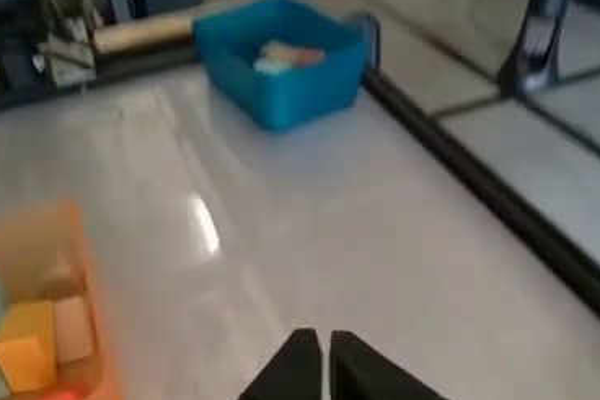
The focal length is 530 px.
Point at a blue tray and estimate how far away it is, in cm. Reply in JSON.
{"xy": [289, 98], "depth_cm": 51.2}
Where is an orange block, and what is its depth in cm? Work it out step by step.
Position in the image: (25, 337)
Edge pixels: (20, 303), (25, 391)
Size in pixels = √((25 - 20)² + (391 - 303)²) = 88 px
Real size ≈ 5.9 cm
Depth = focal length · real size / size in pixels = 530 · 5.9 / 88 = 35.5 cm
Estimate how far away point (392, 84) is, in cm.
55.4
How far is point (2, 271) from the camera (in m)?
0.393
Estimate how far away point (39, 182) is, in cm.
52.5
